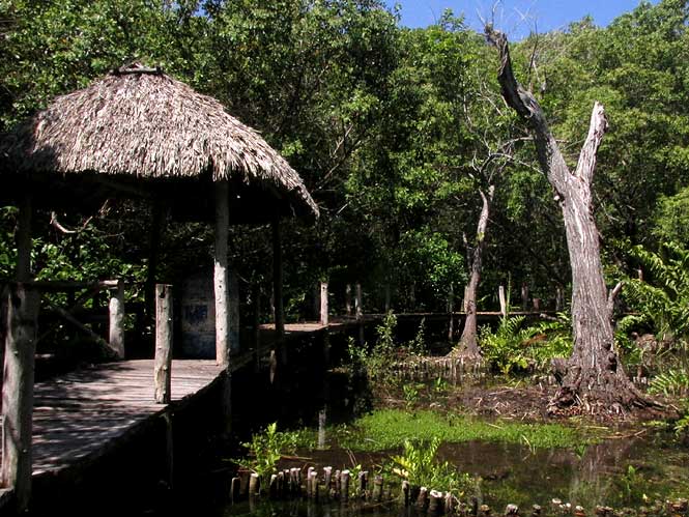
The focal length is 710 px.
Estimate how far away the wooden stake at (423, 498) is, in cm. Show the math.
Edge pixels: (426, 487), (420, 510)
True size ~ 21.8 cm
Size in the image = sqrt((426 - 420)**2 + (510 - 487)**2) = 24 px
Depth = focal length * true size / size in the image = 710 * 21.8 / 24 = 644.9 cm
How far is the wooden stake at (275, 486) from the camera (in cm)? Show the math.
Edge pixels: (277, 472), (273, 498)
True size ~ 25.7 cm
Size in the image = sqrt((277 - 273)**2 + (498 - 472)**2) = 26 px
Depth = focal length * true size / size in the image = 710 * 25.7 / 26 = 701.8 cm
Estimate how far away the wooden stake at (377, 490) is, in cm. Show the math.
Edge pixels: (379, 475), (375, 501)
True size ~ 25.7 cm
Size in the image = sqrt((379 - 375)**2 + (501 - 475)**2) = 26 px
Depth = focal length * true size / size in the image = 710 * 25.7 / 26 = 701.8 cm
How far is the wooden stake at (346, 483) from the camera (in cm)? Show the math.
Edge pixels: (345, 469), (345, 500)
True size ~ 29.7 cm
Size in the image = 500 - 469 = 31 px
Depth = focal length * true size / size in the image = 710 * 29.7 / 31 = 680.2 cm
